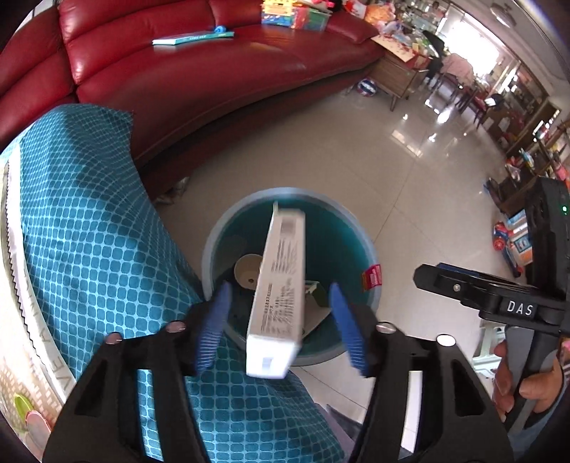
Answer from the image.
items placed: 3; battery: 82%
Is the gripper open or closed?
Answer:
The gripper's jaws are apart, with a pale box-like object between them.
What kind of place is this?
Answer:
It looks like a living room with a shiny tiled floor and a dark red sofa.
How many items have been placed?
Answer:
3 items have been placed.
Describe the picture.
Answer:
A gripper with blue fingertips is over a round teal bin with a pale box-like object between its jaws, near a teal patterned fabric and a dark red sofa, while a hand holds a black handle at the right.
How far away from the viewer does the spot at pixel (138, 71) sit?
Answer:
42.6 cm.
